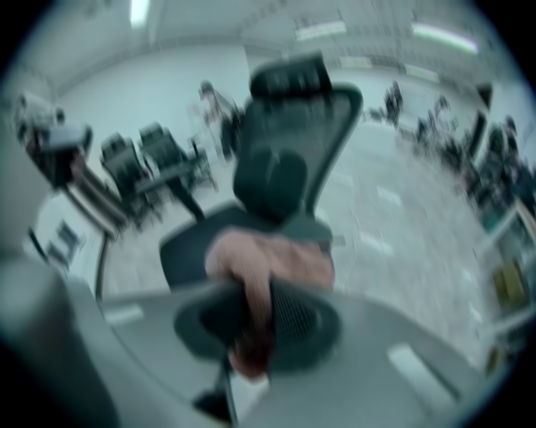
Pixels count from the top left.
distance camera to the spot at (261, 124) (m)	0.50
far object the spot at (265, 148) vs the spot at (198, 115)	spot at (198, 115)
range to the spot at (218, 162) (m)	2.52
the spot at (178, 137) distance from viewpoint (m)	2.21
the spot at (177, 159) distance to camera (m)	1.66
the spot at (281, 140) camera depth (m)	0.46
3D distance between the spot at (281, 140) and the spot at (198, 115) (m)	2.94
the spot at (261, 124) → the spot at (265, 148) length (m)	0.12
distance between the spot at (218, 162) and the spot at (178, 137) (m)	1.10
